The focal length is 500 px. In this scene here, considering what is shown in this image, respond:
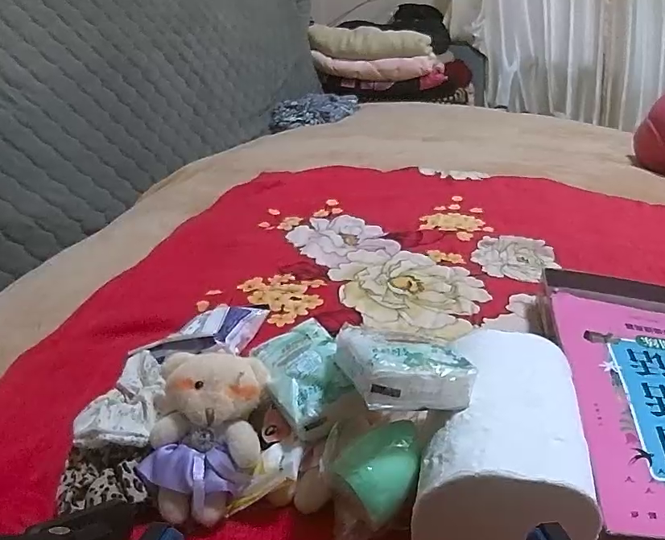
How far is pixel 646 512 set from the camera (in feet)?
0.730

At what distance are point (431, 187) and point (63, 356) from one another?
573mm

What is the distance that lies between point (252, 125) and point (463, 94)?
1.026 metres

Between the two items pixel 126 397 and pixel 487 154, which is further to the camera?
pixel 487 154

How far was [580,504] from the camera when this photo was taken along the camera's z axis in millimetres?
174

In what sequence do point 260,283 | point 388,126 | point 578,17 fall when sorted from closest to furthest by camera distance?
point 260,283 < point 388,126 < point 578,17

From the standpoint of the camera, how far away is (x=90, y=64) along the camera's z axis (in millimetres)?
816

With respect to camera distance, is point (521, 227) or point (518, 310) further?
point (521, 227)

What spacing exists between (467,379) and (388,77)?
1.908 metres

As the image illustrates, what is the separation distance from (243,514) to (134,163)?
2.781 ft

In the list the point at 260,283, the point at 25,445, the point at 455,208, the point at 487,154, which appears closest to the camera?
the point at 25,445

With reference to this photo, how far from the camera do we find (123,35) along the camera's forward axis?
90.5cm

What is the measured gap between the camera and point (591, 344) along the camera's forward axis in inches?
14.97

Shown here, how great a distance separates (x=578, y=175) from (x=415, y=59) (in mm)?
1190

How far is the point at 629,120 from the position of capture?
8.061 ft

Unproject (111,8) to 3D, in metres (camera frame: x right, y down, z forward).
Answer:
(-0.450, -0.574, 0.863)

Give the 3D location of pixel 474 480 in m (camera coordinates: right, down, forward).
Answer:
(0.058, 0.083, 0.182)

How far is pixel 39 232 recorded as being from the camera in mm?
696

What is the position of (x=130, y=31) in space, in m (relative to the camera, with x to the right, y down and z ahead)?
(-0.426, -0.537, 0.923)

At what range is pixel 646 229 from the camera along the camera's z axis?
2.091 ft

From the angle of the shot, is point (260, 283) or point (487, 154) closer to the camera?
point (260, 283)

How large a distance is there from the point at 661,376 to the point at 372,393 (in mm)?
280

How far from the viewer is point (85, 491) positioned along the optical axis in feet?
0.786
